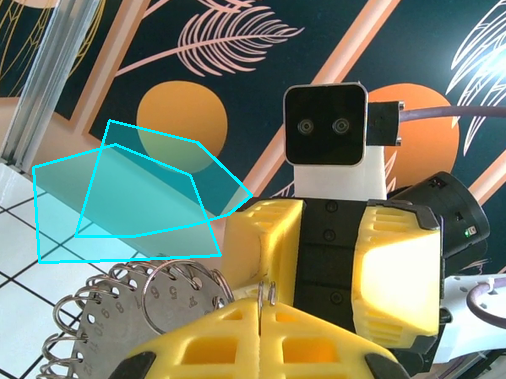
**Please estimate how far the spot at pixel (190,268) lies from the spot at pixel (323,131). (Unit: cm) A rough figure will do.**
11 centimeters

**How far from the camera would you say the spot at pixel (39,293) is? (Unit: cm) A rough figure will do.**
44 centimeters

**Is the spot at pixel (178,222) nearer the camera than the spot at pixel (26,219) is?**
no

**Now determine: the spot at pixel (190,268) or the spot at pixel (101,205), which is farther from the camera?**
the spot at pixel (101,205)

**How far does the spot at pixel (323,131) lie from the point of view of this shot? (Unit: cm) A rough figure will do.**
18 centimeters

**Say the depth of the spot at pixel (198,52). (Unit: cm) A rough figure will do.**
59 centimeters

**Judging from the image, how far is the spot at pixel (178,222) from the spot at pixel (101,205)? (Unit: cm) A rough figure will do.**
17 centimeters

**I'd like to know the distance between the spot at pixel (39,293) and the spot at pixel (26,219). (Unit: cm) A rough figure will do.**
15 centimeters

